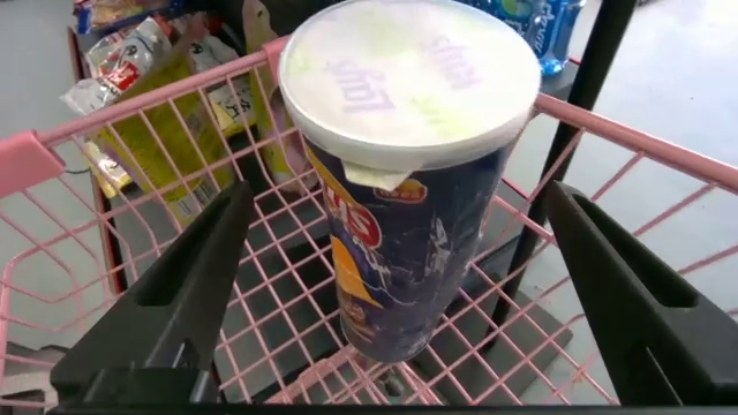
Query: Tell me if point (x=593, y=218) is farther away than point (x=54, y=170). Return a boolean.
Result: false
Query: What's the z-distance of point (x=228, y=233) from the camera? Use a full sentence.
Result: Relative to the camera, point (x=228, y=233) sits at a depth of 101 mm.
Query: What distance is point (x=635, y=346) from the camera at? Use a full sentence.
Result: Along the camera's viewing axis, point (x=635, y=346) is 78 mm out.
